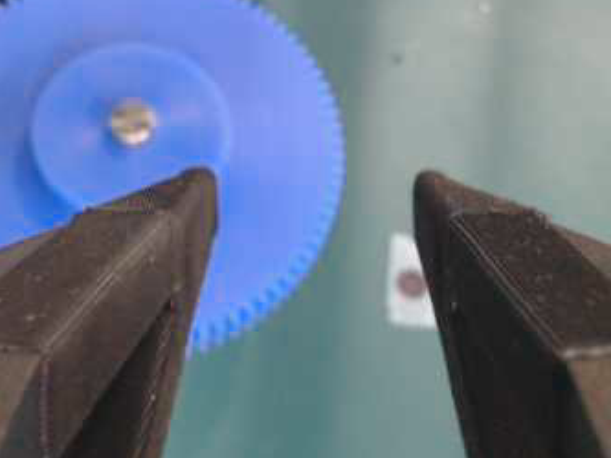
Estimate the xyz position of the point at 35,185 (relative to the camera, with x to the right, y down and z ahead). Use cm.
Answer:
(-7.6, -1.2, 33.2)

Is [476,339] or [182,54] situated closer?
[476,339]

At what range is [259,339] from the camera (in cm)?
37.7

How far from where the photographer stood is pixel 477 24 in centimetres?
44.6

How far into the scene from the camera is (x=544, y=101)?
43.4 centimetres

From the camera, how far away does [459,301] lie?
13.9cm

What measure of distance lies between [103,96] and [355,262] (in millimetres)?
106

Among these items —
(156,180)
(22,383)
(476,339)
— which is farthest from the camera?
(156,180)

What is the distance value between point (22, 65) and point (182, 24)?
5.0cm

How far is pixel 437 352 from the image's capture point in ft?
1.26

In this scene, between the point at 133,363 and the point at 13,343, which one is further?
the point at 133,363

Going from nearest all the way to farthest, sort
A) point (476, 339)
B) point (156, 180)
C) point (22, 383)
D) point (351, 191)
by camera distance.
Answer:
point (22, 383)
point (476, 339)
point (156, 180)
point (351, 191)

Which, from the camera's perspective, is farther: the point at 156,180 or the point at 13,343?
the point at 156,180

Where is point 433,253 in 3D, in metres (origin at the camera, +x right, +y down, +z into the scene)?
(0.017, 0.003, 0.155)

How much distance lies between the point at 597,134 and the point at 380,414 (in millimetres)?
140

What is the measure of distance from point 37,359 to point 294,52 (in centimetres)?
27.2

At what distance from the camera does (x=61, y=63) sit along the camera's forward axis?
0.35 metres

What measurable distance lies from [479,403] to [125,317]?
4.2 centimetres

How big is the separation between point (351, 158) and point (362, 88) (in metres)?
0.03

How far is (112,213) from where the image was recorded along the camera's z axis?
139mm

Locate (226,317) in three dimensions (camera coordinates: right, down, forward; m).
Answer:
(-0.022, 0.025, 0.328)

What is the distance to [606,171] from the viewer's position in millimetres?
424

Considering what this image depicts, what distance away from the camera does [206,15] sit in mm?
364
